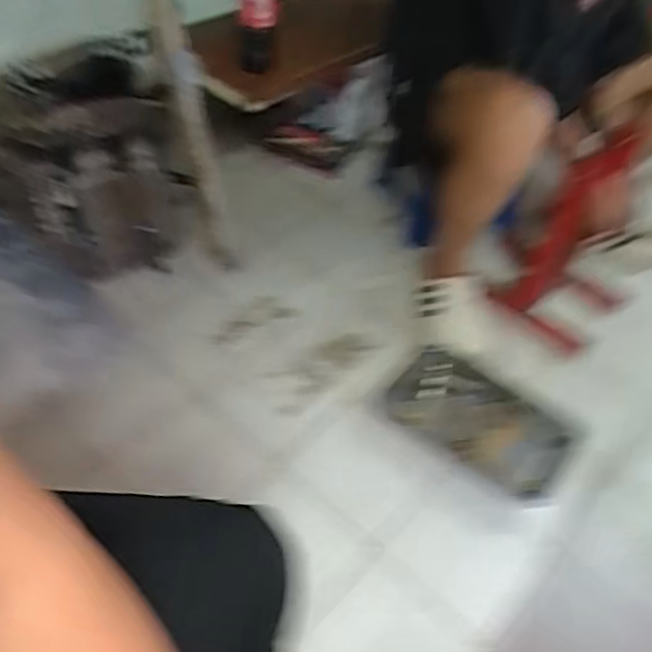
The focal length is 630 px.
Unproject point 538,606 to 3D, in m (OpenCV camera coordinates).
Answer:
(0.295, 0.390, 0.878)

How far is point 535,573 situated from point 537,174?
706mm

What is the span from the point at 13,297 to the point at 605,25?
1.015m

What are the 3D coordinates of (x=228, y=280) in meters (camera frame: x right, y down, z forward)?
(-0.190, -0.088, 1.223)

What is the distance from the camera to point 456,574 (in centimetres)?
91.6

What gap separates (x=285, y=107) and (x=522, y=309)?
2.346 ft

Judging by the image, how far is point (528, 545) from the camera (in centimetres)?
93.4

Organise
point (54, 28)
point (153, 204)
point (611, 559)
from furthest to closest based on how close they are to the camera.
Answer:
point (153, 204)
point (54, 28)
point (611, 559)

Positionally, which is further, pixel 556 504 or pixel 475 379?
pixel 475 379

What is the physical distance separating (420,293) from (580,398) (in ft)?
1.116

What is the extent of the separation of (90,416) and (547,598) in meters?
0.717

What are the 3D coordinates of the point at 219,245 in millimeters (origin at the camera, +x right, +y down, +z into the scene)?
(-212, -160, 1243)

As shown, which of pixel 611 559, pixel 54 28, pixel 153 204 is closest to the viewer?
pixel 611 559

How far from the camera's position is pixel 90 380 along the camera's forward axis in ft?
3.194

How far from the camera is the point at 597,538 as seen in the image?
3.166ft

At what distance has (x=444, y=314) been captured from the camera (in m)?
1.186

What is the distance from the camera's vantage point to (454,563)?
0.924m

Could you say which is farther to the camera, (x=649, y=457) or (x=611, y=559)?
(x=649, y=457)

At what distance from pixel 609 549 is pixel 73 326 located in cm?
90.5

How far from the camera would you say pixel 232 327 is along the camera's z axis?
1172 millimetres

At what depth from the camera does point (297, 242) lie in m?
1.475

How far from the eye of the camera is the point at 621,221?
1289mm

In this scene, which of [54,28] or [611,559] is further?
[54,28]
